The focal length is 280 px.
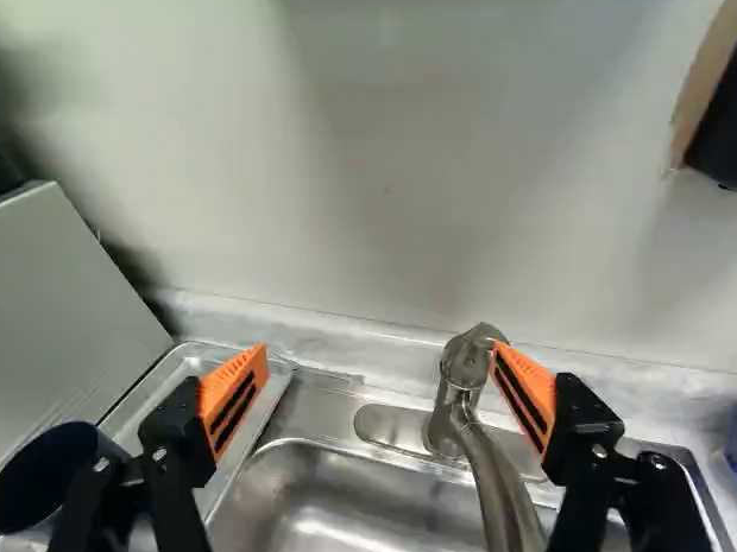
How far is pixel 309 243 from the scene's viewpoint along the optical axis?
0.378 meters

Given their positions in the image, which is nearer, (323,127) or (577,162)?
(577,162)

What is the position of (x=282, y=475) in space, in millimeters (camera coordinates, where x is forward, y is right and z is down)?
(434, -134, 310)

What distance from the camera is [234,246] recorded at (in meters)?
0.419

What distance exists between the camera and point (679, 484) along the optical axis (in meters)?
0.085

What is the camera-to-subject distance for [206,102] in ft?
0.989

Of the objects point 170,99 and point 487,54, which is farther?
point 170,99

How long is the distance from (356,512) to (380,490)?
9.2 centimetres

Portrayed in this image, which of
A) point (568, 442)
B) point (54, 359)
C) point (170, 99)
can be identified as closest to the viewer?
point (568, 442)

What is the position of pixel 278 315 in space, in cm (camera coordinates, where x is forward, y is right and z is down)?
(46.4, -14.5, 6.5)

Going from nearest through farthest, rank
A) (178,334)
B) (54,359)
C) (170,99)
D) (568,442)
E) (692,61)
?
(568,442)
(692,61)
(170,99)
(54,359)
(178,334)

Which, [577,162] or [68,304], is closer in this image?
[577,162]

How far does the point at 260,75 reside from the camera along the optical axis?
0.272 metres

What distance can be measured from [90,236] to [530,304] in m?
0.565

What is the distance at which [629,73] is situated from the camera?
19.9cm

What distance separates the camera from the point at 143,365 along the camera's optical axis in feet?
1.510

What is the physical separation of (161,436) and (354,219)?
0.272m

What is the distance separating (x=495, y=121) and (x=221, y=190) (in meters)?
0.317

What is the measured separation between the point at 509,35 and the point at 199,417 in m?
0.306

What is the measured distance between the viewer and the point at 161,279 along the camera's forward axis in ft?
1.699

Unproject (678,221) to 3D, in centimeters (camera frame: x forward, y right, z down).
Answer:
(24.6, 28.3, -5.0)

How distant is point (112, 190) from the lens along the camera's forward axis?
1.363 feet

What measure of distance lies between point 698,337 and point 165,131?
66.3cm
